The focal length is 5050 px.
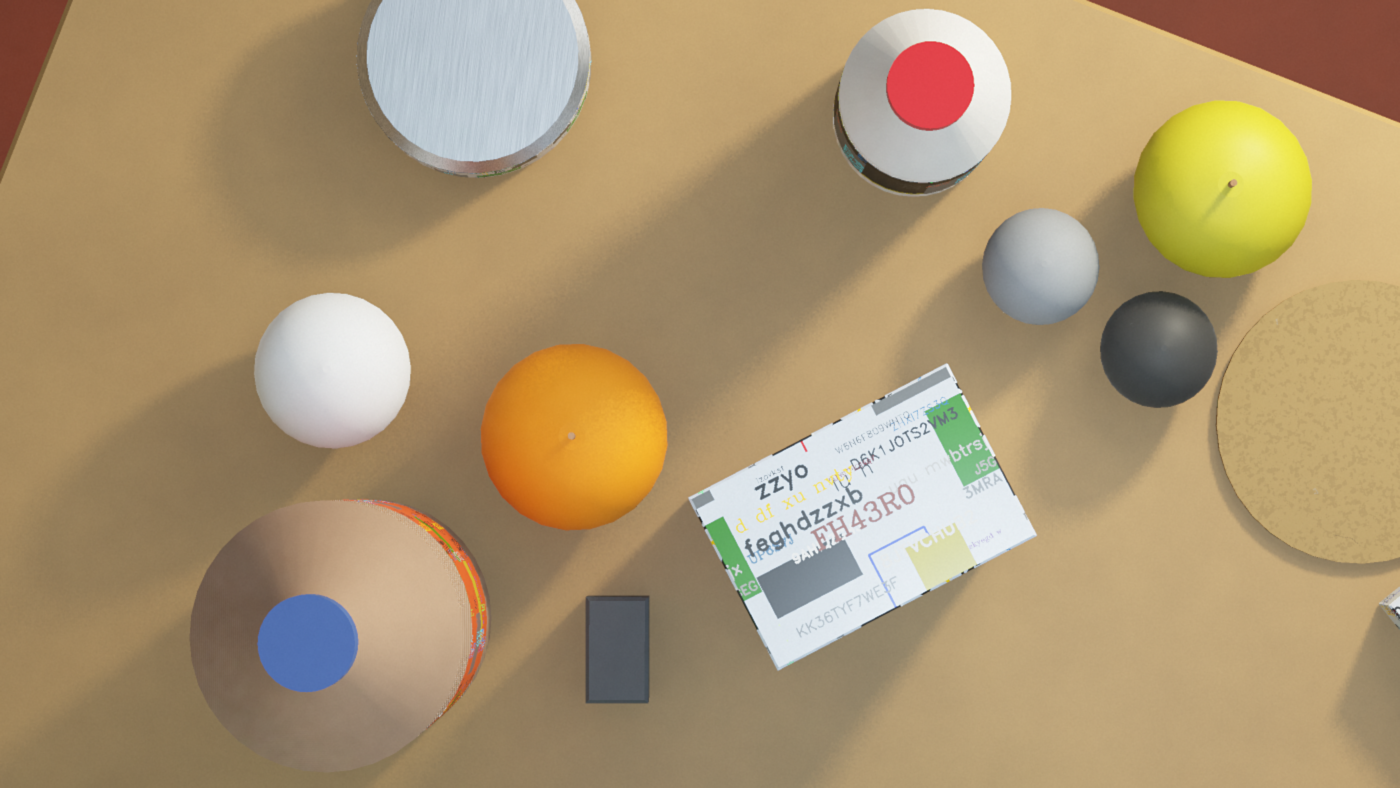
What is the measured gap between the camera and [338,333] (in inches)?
71.52

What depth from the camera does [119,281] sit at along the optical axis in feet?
6.137

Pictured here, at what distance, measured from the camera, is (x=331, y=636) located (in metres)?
1.557

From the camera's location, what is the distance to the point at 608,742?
186.7cm

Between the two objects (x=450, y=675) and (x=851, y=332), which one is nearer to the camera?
(x=450, y=675)

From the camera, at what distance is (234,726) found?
162.9 centimetres

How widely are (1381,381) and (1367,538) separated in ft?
0.191

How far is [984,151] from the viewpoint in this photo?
1.770m

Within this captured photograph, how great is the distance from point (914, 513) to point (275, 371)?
0.261 meters

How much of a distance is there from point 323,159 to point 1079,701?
0.344 m

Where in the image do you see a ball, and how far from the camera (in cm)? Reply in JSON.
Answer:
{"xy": [332, 370], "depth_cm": 181.3}

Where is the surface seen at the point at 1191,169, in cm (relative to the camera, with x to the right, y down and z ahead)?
(17.6, -8.1, 181.4)

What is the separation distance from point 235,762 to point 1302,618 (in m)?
0.398

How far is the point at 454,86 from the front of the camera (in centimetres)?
183.7

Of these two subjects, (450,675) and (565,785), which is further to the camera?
(565,785)

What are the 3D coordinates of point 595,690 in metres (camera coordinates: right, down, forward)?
(-0.038, 0.108, 1.833)

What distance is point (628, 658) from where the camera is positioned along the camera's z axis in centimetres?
183.3

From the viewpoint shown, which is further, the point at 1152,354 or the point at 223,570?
the point at 1152,354
